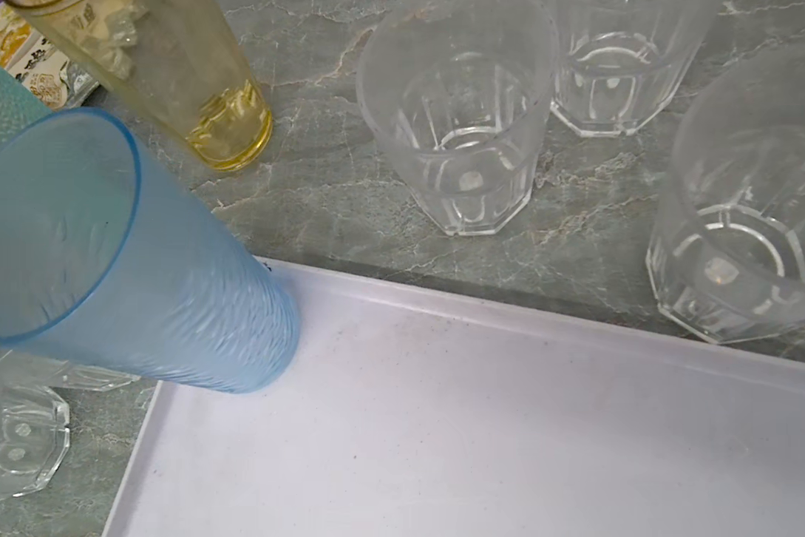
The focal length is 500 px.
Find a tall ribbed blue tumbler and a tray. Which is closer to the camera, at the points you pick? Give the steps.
Tall ribbed blue tumbler: pixel (143, 265), depth: about 16.3 cm
Tray: pixel (784, 534), depth: about 19.9 cm
Depths: 16.3 < 19.9
Closer to the camera: tall ribbed blue tumbler
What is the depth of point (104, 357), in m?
0.179
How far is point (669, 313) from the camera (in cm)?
23.6
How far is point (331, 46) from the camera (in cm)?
34.9
